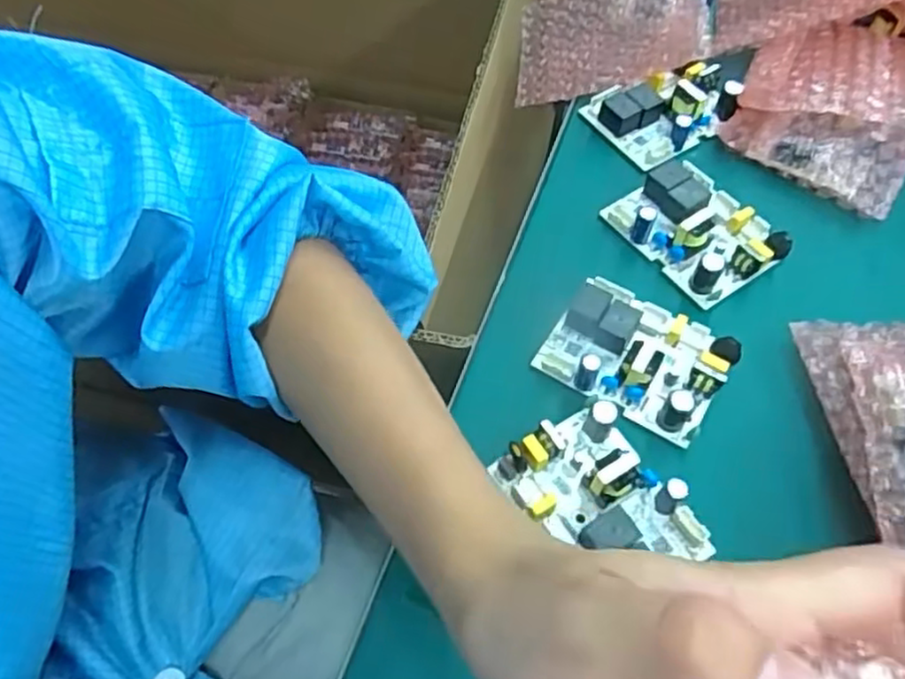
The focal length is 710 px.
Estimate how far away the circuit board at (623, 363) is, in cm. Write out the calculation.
Edges: (560, 315), (713, 399)
Physical span ≈ 8.4 cm
Apparent span = √((713 - 560)² + (399 - 315)²) = 175 px
Distance = focal length · physical span / apparent span = 710 · 8.4 / 175 = 34.1 cm
